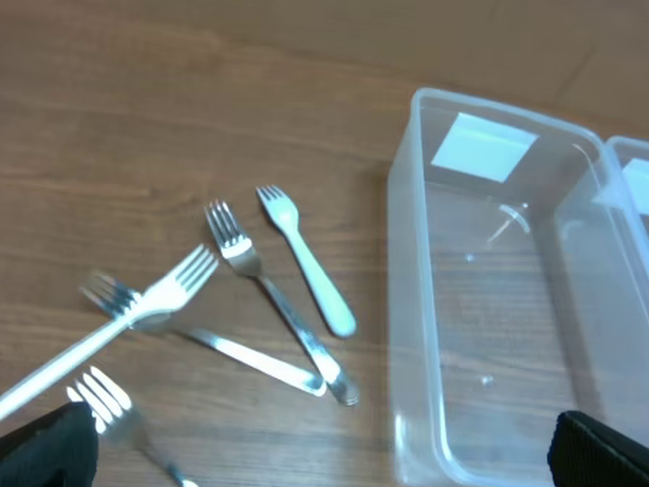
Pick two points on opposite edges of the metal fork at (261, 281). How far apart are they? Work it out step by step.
Real span ≈ 20.0 cm
Edges: (208, 207), (349, 404)
Apparent span = √((349 - 208)² + (404 - 207)²) = 242 px
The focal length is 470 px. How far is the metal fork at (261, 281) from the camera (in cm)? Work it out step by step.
Distance from the camera = focal length · real span / apparent span = 470 · 20.0 / 242 = 38.8 cm
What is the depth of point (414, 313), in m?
0.31
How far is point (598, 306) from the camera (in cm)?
40.7
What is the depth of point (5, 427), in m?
0.28
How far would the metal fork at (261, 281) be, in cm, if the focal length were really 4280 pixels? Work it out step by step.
Distance from the camera = focal length · real span / apparent span = 4280 · 20.0 / 242 = 353.7 cm
